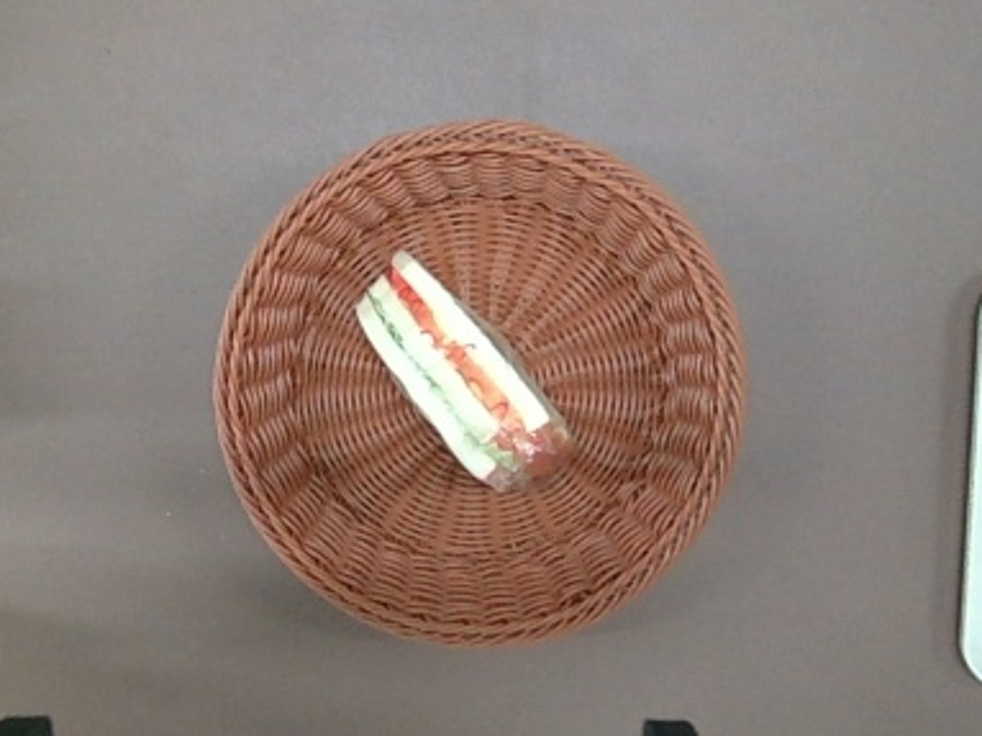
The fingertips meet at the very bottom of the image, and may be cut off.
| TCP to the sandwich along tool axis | 0.345 metres |
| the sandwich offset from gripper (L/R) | 0.031 metres right |
